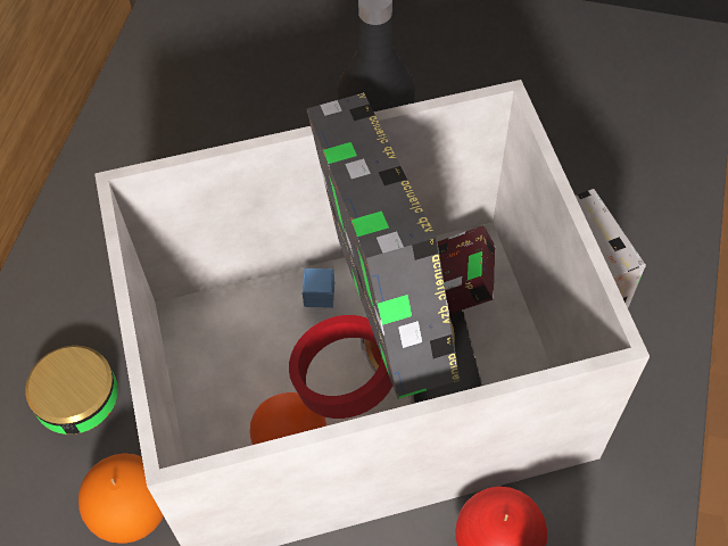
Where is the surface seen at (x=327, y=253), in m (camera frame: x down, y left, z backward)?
(-0.021, 0.040, -1.106)

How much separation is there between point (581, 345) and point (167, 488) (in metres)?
0.393

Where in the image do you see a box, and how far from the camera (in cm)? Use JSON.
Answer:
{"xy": [386, 246], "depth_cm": 75.4}

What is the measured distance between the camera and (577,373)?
80.6cm

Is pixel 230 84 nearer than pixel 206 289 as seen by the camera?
No

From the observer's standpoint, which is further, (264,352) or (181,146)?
(181,146)

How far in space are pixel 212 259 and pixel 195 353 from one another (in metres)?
0.098

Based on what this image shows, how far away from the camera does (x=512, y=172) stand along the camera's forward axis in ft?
3.360

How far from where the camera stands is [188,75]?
4.157 feet

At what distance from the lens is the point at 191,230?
1007mm

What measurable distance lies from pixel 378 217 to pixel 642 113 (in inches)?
22.28

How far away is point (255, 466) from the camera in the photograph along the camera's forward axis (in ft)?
2.584

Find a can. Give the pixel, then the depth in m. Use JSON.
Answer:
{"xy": [72, 389], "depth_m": 1.010}

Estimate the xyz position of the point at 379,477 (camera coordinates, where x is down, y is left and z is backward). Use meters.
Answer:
(0.174, -0.013, -0.879)

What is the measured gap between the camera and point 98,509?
0.912 meters

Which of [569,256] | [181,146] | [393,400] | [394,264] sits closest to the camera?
[394,264]

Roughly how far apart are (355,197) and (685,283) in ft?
1.519

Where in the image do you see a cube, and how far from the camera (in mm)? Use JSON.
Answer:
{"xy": [319, 288], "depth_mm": 1067}

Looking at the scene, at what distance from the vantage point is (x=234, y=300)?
3.596ft

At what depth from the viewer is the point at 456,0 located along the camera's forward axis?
1.326 metres
